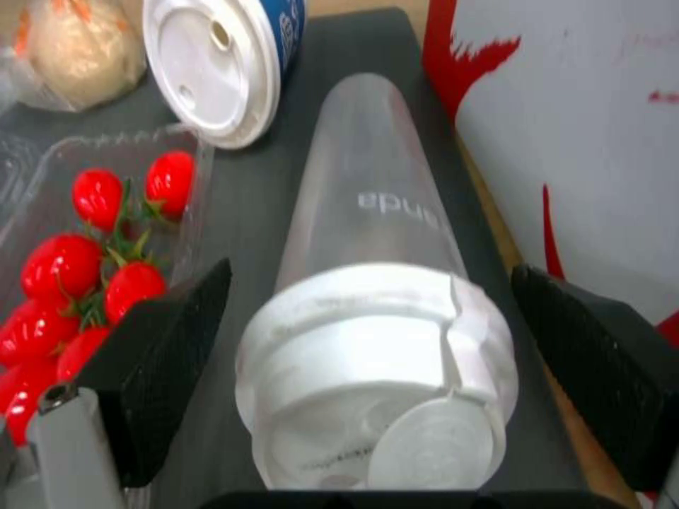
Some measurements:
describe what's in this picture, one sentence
A translucent cup with a white lid lies on a dark grey surface between two black gripper fingers, with a clear tray of red tomatoes on the left, a blue cup with a white lid behind it, and a white and red item on the right.

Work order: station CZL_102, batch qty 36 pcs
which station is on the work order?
The work order lists station CZL_102.

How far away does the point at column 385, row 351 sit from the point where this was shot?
0.082 m.

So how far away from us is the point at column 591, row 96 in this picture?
0.117 m.

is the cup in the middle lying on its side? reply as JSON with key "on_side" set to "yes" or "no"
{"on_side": "yes"}

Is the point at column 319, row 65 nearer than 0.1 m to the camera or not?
No.

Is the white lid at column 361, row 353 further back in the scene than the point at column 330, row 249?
No.

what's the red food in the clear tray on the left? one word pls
Tomatoes

